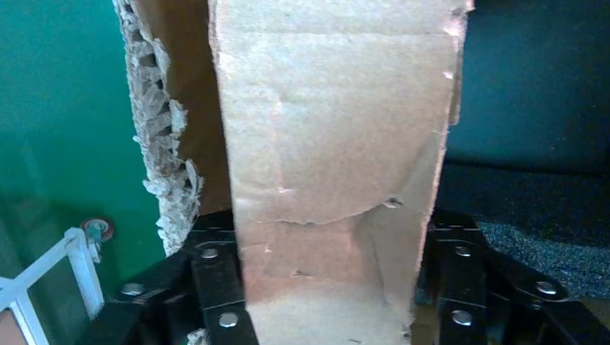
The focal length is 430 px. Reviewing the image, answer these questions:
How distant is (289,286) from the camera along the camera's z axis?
0.400 ft

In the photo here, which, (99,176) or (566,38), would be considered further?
(99,176)

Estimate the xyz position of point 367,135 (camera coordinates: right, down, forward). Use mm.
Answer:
(15, -9, 102)

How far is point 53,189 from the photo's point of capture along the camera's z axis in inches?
46.61

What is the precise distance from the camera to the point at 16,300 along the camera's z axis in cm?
96.5

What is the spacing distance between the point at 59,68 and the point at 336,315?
40.97 inches

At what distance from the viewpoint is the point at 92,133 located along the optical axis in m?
1.039

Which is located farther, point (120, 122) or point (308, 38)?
point (120, 122)

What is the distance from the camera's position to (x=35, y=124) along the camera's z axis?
1071 mm

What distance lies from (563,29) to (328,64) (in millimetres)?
269

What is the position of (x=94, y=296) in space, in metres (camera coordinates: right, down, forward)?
(-0.617, 0.363, 1.235)

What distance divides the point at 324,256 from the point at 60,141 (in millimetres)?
1151

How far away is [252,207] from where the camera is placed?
11.2 centimetres

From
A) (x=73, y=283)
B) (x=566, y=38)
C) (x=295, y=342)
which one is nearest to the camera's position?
(x=295, y=342)

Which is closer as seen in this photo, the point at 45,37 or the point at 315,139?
the point at 315,139

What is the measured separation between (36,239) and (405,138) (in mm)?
1524

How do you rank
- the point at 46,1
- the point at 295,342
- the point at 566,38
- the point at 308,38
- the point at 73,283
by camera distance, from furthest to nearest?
the point at 73,283 → the point at 46,1 → the point at 566,38 → the point at 295,342 → the point at 308,38

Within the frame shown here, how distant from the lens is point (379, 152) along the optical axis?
104 mm

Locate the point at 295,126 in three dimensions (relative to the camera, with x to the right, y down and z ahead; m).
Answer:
(-0.002, -0.011, 0.102)

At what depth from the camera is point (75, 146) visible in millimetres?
1077

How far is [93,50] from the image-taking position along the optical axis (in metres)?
0.914

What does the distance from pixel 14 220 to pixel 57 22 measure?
2.396ft

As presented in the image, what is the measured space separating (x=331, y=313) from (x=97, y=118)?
1.029m
